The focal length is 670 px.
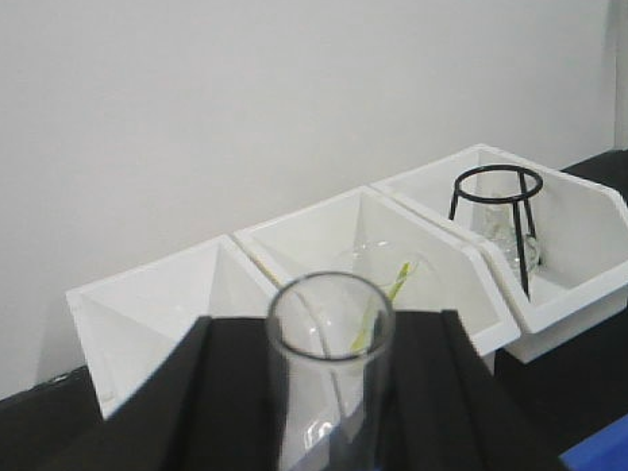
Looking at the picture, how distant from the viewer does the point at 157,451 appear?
0.255ft

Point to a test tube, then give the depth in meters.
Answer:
(330,401), 0.095 meters

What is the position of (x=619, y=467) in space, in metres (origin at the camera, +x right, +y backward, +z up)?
(0.211, -0.472, -0.160)

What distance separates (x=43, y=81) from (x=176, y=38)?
0.409ft

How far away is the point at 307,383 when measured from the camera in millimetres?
94

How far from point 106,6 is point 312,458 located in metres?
0.57

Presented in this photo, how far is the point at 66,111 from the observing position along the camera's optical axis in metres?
0.61

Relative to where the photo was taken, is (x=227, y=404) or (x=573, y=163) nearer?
(x=227, y=404)

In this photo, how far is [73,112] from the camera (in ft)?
2.00

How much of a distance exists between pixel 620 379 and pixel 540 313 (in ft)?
0.29

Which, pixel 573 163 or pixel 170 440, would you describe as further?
pixel 573 163

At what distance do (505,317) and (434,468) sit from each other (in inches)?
19.30

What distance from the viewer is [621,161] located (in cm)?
91.9

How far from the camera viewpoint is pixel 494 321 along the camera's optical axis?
1.800 feet

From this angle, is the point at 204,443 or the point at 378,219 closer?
the point at 204,443

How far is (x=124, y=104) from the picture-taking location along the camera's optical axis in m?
0.63

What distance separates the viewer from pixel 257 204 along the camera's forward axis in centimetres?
73.0

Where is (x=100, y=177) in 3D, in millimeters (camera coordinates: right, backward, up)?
(-203, -641, 55)
